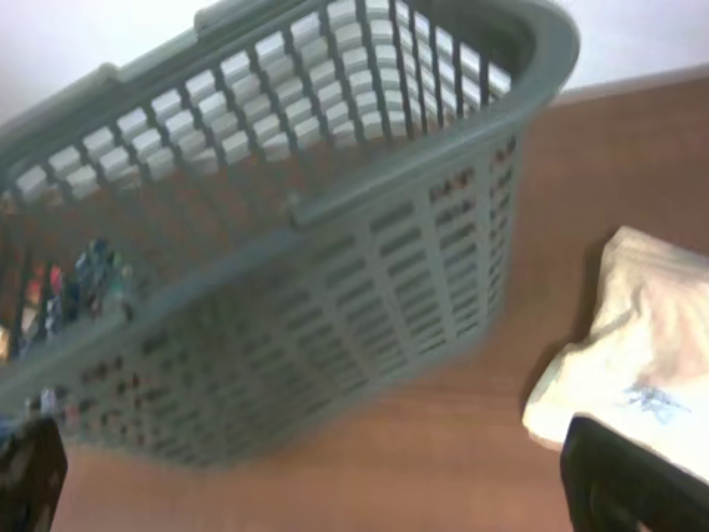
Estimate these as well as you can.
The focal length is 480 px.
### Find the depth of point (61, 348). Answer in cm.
21.5 centimeters

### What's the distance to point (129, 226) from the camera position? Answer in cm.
56.7 centimeters

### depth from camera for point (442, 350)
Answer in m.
0.433 meters

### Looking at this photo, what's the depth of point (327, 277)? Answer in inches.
10.3 inches

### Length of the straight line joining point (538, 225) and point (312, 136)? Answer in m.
0.260 meters

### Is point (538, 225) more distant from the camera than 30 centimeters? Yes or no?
yes

